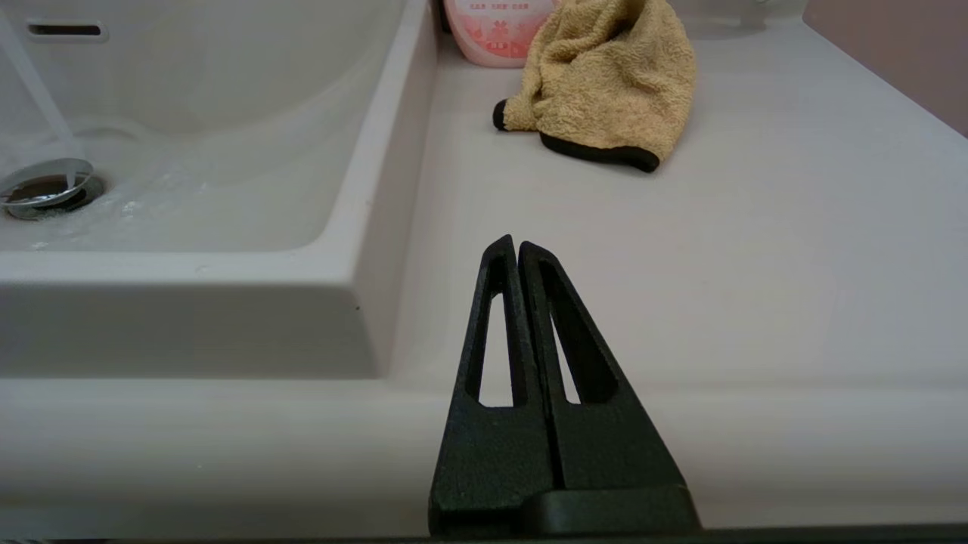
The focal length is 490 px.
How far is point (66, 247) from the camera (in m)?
0.338
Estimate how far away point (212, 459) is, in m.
0.177
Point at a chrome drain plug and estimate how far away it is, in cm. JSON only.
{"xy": [51, 187], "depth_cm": 37.8}
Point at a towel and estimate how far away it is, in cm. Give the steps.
Location: (603, 99)
Opposite edges: (529, 54), (692, 97)
Apparent size = sqrt((692 - 529)^2 + (97 - 54)^2) = 169 px
Real size: about 11.7 cm
Depth = focal length * real size / apparent size = 490 * 11.7 / 169 = 33.9 cm
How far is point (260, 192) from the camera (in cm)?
35.6
